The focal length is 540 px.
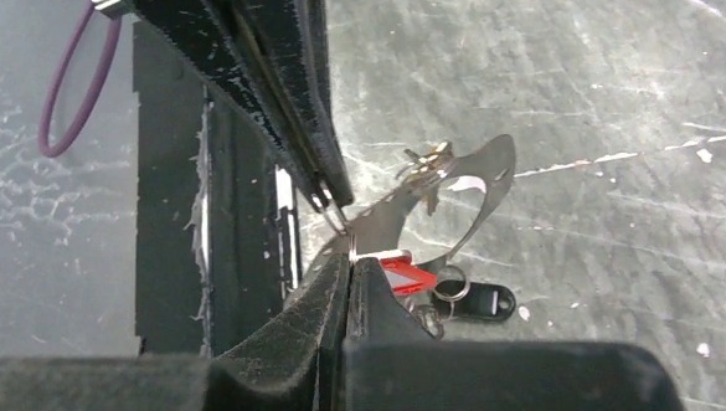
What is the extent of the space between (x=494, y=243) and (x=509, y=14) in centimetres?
16.2

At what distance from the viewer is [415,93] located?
0.369 metres

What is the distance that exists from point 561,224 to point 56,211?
36.3cm

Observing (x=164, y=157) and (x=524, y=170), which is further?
(x=164, y=157)

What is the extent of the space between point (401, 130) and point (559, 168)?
105mm

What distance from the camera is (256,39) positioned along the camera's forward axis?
13.5 cm

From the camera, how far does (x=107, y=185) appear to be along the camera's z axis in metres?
0.406

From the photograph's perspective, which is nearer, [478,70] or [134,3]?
[134,3]

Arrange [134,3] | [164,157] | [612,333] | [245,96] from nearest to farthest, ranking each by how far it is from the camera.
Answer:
[134,3], [245,96], [612,333], [164,157]

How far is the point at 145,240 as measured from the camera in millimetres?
383

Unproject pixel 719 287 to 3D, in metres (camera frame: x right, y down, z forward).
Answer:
(0.197, 0.045, 0.291)

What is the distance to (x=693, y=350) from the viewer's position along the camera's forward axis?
28.5 cm

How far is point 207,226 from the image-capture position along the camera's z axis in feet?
1.225

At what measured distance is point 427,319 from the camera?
12.75 inches

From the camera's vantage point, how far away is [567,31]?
35.4cm

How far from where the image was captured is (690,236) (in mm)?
301

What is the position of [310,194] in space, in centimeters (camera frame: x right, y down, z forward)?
(-1.6, -0.3, 16.6)

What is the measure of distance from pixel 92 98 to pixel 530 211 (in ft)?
1.087

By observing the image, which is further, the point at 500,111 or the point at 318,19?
the point at 500,111

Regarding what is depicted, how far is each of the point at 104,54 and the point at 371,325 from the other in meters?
0.432

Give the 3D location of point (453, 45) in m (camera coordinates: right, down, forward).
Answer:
(0.063, -0.111, 0.372)

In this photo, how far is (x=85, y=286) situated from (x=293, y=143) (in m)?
0.301

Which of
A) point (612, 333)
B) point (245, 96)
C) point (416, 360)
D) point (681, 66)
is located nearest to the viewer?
point (416, 360)
